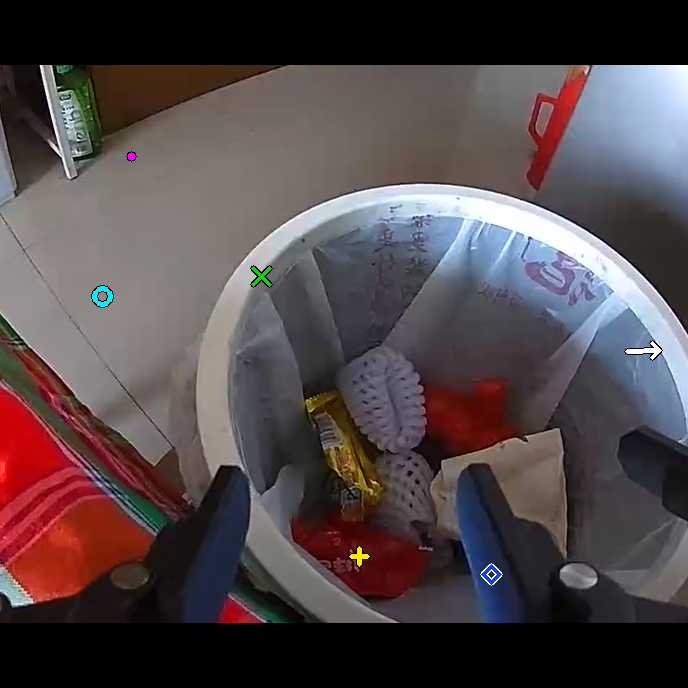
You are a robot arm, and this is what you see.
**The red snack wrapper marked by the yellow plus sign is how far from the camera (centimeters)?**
~29.0 cm

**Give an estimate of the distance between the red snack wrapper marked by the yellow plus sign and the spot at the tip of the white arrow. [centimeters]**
~20.9 cm

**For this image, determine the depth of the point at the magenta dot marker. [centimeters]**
~100.8 cm

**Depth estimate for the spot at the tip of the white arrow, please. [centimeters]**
~23.7 cm

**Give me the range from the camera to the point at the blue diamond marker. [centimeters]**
~8.7 cm

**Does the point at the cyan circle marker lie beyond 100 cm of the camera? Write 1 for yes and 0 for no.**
0

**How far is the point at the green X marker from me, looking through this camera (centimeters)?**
~22.4 cm

